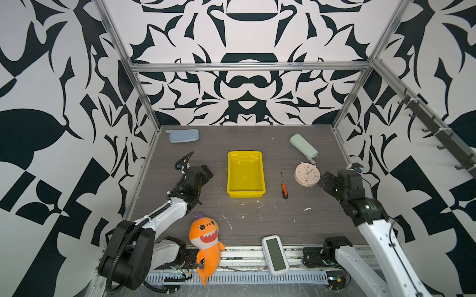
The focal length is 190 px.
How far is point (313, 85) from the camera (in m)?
1.055
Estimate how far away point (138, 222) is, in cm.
46.5
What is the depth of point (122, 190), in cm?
90.8
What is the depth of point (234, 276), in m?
0.717
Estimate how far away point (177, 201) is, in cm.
61.5
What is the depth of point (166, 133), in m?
1.180
